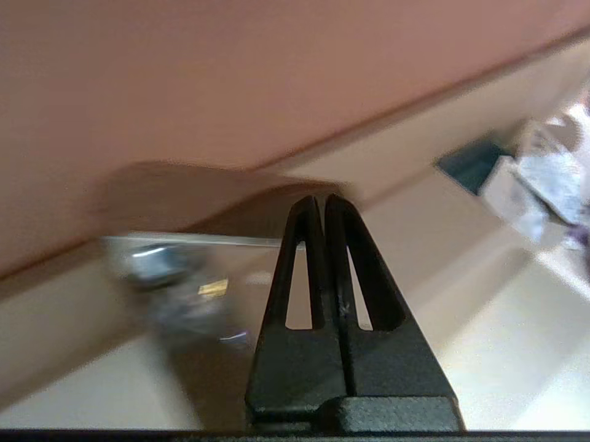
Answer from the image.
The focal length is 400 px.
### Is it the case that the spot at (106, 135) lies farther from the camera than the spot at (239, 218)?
nope

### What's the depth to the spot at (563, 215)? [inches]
Looks like 17.0 in.

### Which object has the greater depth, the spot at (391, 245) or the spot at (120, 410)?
I think the spot at (391, 245).

